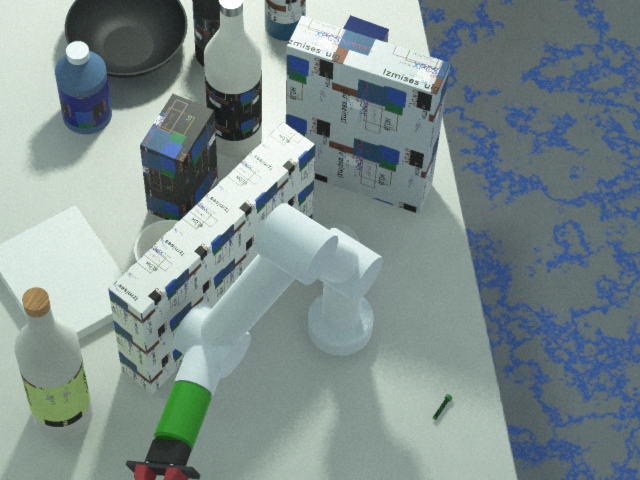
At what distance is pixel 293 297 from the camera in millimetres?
2294

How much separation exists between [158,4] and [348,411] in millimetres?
692

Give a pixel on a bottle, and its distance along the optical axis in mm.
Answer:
[234,83], 2258 mm

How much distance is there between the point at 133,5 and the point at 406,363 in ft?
2.260

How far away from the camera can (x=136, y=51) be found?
249.2 centimetres

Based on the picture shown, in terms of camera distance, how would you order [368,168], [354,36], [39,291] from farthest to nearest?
[368,168] → [354,36] → [39,291]

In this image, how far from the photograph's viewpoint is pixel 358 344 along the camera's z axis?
223.4 centimetres

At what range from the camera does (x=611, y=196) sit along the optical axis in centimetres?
330.9

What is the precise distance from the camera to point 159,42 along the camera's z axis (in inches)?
98.42

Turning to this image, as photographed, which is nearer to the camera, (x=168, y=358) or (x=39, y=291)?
(x=39, y=291)

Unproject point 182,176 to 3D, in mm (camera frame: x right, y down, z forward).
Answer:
(-178, -82, 2234)

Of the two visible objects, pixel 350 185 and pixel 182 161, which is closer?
pixel 182 161

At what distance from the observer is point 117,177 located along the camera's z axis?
7.825ft

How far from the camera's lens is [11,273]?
2278mm

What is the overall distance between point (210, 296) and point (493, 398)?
38.9cm

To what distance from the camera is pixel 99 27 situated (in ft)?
8.223

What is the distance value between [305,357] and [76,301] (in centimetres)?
30.9

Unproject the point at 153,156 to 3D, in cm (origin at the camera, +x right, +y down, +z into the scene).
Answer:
(-21.5, -10.8, 222.5)
